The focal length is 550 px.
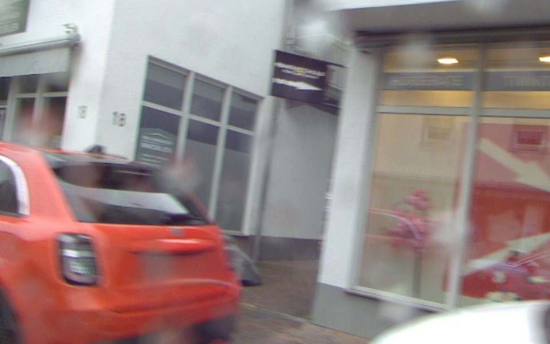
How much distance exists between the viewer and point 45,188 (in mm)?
3160

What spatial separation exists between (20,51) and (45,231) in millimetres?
7871

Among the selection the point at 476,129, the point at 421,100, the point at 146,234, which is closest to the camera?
the point at 146,234

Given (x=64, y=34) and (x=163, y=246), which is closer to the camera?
(x=163, y=246)

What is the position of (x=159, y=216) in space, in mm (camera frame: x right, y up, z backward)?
(-837, -315, -4061)

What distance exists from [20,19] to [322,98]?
6.84 meters

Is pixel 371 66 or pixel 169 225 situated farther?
pixel 371 66

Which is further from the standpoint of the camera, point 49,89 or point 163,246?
point 49,89

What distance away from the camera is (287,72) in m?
6.50

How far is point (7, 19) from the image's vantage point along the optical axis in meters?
11.0

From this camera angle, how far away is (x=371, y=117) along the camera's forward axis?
6326 millimetres

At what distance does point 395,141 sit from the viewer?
703 centimetres

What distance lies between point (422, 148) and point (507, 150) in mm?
1007

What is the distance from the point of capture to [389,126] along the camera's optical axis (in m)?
6.91

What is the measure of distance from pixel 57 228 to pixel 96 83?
19.9 ft

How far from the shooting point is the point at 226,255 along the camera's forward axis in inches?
155

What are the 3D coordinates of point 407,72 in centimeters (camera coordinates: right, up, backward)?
(170, 122, -710)

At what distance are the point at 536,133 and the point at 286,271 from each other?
5.41m

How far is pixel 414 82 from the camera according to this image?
20.1 ft

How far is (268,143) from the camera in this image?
11258 mm

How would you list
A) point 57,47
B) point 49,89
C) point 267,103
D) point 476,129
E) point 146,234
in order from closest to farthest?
point 146,234
point 476,129
point 57,47
point 49,89
point 267,103

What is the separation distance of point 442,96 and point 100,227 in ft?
16.2

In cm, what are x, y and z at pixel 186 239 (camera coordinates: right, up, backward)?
(-55, -41, -347)
